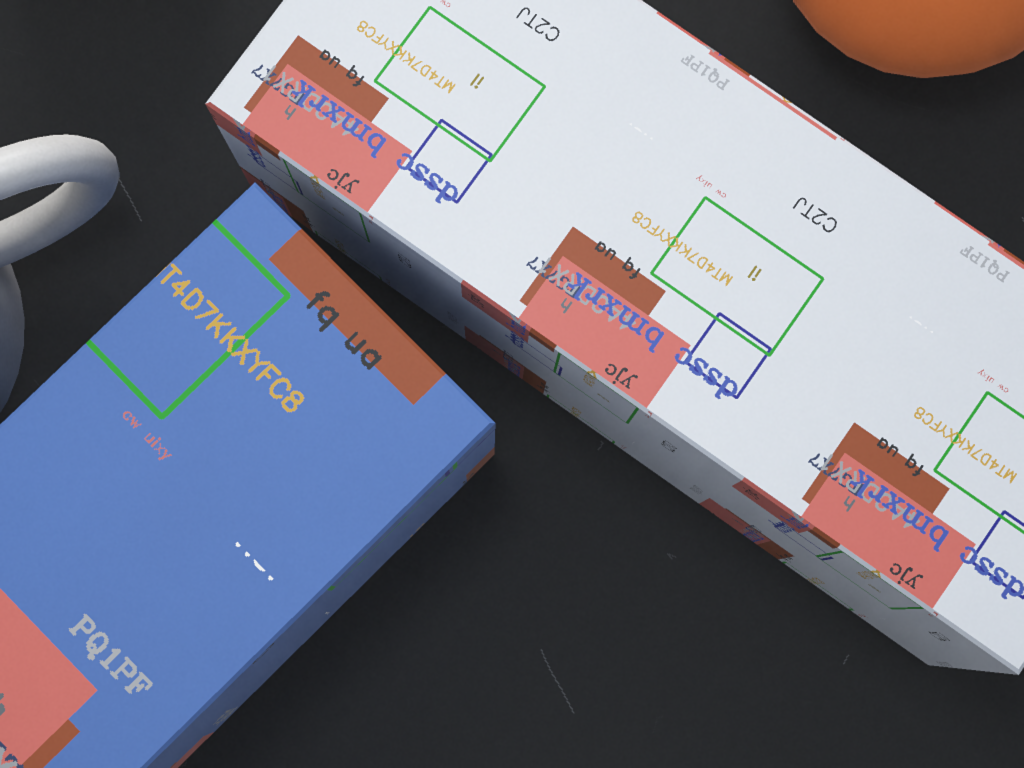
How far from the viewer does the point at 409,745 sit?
42.2 centimetres

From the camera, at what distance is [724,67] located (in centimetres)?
36.7

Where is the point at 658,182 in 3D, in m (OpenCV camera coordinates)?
(0.029, -0.041, 0.363)

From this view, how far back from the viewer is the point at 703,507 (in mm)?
430

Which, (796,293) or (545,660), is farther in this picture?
(545,660)

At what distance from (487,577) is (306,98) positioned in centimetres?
12.6

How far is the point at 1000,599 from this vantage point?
1.160ft

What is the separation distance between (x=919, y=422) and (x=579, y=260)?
75 mm

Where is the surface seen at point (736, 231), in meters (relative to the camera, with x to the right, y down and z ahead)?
(0.045, -0.031, 0.362)

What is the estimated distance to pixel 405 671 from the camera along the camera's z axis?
424 mm

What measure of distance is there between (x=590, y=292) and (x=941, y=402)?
73 mm

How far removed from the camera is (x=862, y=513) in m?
0.355

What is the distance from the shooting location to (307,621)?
14.99 inches

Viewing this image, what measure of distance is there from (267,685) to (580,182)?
145 millimetres

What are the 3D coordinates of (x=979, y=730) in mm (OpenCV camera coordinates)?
(110, 81, 424)

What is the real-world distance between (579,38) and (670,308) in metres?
0.058

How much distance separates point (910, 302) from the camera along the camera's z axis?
36.1cm

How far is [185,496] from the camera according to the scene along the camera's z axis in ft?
1.171

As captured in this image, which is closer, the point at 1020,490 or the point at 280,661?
the point at 1020,490

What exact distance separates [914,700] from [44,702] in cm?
20.0

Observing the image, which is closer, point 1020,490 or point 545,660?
point 1020,490
